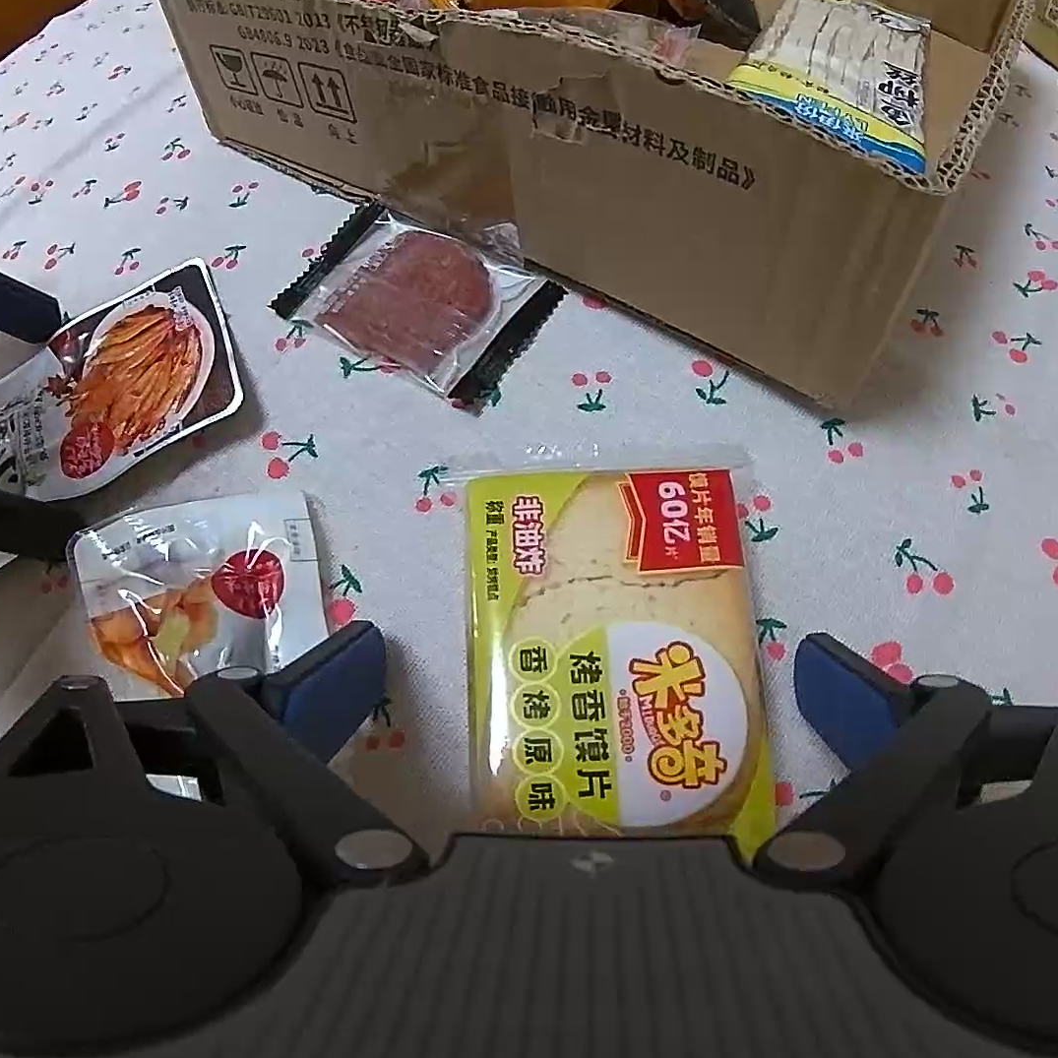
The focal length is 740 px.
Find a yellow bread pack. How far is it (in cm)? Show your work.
Location: (614, 664)
Edges: (469, 667), (756, 659)
Apparent size = √((756 − 469)² + (667 − 659)²) = 287 px
Actual size ≈ 5.7 cm
Distance = focal length × actual size / apparent size = 740 × 5.7 / 287 = 14.7 cm
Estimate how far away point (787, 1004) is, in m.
0.039
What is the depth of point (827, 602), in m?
0.164
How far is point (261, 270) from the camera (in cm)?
21.0
